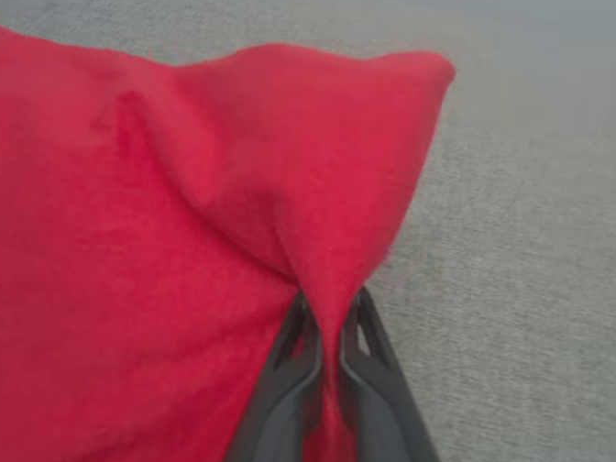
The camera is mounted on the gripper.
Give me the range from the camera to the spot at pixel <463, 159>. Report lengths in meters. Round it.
0.21 meters, roughly.
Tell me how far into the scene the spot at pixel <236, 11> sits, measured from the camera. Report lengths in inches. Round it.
11 inches, roughly.
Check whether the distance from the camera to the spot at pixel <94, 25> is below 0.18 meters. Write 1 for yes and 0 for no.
0
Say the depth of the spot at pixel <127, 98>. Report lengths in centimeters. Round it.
Depth: 15 centimeters.
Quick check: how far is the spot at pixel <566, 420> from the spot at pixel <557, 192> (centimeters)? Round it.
They're about 11 centimeters apart.
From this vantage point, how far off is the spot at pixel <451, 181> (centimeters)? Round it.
Around 20 centimeters.
